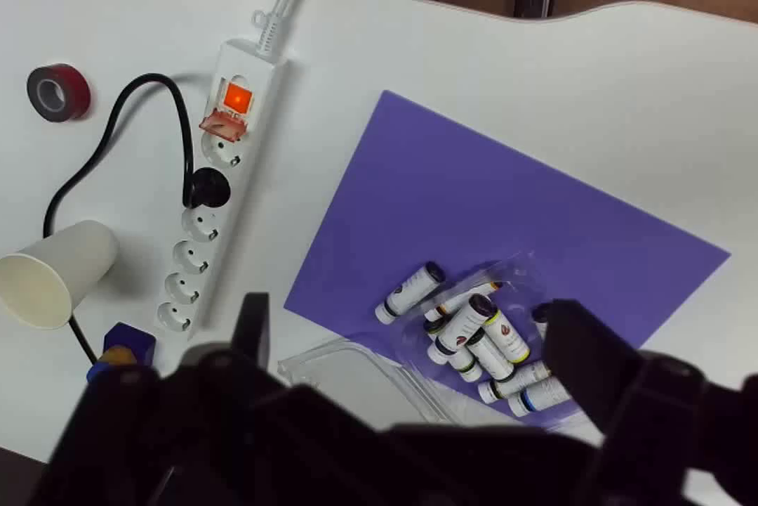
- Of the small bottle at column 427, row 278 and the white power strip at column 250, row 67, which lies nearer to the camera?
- the white power strip
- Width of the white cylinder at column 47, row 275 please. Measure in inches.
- 3.1 in
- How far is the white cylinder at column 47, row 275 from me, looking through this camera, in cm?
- 52.2 cm
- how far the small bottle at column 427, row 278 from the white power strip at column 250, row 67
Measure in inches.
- 9.7 in
